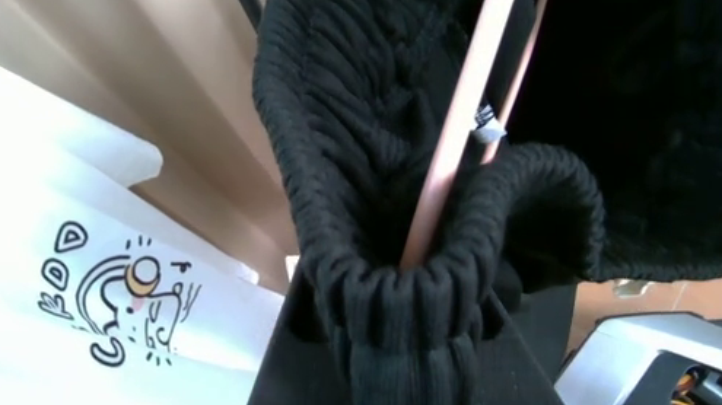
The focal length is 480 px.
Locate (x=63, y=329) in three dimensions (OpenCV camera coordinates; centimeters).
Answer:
(-26.0, 11.1, 39.3)

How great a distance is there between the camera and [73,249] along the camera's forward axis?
1.516ft

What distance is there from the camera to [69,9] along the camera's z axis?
530mm

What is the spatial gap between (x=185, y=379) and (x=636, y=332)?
2.643 feet

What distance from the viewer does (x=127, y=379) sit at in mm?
431

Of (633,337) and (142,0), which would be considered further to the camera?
(633,337)

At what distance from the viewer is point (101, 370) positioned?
1.334 ft

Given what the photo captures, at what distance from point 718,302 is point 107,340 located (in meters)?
1.26

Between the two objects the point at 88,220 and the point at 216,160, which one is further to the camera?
the point at 216,160

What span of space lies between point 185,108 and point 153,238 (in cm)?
24.7

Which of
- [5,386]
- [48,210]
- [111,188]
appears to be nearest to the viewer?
[5,386]

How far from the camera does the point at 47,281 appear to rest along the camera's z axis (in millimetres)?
428

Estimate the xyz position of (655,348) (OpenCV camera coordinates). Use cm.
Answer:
(53.9, 26.9, 86.8)

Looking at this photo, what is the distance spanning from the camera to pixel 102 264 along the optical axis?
1.637ft

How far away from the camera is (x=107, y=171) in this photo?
1.873ft

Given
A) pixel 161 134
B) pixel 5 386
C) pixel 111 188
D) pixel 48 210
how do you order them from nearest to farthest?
pixel 5 386 → pixel 48 210 → pixel 111 188 → pixel 161 134

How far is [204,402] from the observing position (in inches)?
20.86

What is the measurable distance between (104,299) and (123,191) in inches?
5.73

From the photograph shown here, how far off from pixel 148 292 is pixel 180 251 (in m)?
0.09

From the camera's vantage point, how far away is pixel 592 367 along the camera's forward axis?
2.897 feet

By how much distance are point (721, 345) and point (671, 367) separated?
0.09 metres

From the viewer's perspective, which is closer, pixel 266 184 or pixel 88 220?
pixel 88 220

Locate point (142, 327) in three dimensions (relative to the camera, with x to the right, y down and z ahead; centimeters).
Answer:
(-27.2, 15.5, 56.4)
